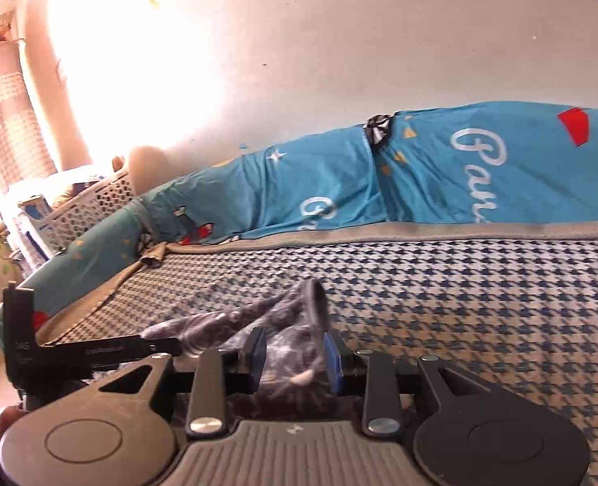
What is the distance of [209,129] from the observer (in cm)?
72.0

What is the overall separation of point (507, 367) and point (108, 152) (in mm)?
1132

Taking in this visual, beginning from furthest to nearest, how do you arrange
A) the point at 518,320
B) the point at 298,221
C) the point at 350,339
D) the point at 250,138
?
the point at 250,138 > the point at 298,221 > the point at 350,339 > the point at 518,320

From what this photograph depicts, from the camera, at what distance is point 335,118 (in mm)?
559

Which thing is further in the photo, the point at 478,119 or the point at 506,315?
the point at 478,119

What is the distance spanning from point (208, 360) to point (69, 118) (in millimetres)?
1537

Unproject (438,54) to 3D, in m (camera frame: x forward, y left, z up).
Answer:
(0.405, -0.235, 0.324)

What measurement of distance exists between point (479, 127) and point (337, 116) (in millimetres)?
273

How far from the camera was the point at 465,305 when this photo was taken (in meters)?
0.30

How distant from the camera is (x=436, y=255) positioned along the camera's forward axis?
1.277ft

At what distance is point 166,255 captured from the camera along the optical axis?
0.78 metres

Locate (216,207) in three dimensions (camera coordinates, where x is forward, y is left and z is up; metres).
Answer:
(0.700, 0.194, 0.086)

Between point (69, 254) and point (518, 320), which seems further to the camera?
point (69, 254)

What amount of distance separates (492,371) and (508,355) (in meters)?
0.03

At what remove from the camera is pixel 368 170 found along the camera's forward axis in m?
0.48

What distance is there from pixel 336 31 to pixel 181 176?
23.68 inches

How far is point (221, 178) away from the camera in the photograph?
668 mm

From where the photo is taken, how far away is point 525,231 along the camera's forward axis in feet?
1.15

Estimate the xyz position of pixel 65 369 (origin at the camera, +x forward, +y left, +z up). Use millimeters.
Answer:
(180, 194, -100)

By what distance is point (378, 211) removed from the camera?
49.0cm

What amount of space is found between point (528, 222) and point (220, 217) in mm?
628

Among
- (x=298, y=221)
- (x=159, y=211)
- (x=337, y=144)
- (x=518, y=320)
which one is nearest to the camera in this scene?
(x=518, y=320)

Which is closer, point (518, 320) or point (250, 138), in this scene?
point (518, 320)
